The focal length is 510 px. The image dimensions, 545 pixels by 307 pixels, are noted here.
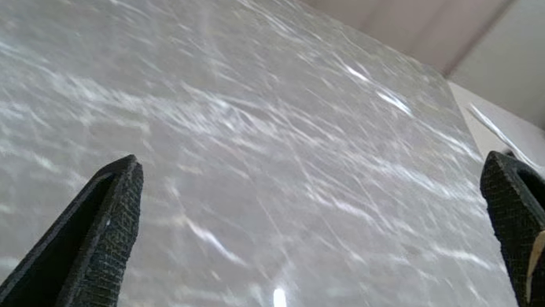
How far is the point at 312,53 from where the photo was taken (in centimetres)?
54.5

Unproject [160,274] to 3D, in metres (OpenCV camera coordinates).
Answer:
(-0.059, 0.064, 0.267)

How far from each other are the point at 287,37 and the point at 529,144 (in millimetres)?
374

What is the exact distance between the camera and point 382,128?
0.50 meters

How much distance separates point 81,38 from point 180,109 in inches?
3.54

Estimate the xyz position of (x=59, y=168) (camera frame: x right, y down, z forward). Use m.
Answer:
(-0.119, 0.009, 0.283)

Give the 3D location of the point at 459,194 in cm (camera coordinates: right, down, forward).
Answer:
(17.8, 3.9, 48.3)

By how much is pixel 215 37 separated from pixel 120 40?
10.1cm

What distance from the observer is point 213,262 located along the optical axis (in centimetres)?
28.9

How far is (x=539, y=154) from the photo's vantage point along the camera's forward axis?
26.49 inches

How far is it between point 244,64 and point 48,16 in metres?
0.16

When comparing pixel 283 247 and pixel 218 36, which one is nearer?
pixel 283 247

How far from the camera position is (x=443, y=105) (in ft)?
2.04

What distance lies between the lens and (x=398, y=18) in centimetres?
64.5

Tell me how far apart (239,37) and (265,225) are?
0.23m

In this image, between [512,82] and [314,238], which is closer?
[314,238]

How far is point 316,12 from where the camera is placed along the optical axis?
25.00 inches

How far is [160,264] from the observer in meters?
0.27

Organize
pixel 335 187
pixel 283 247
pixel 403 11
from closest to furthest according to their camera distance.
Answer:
pixel 283 247
pixel 335 187
pixel 403 11

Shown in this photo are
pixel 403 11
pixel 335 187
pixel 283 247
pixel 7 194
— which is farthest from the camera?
pixel 403 11

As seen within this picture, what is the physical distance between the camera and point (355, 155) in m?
0.44

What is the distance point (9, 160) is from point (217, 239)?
0.12 metres

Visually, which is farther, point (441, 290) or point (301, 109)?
point (301, 109)
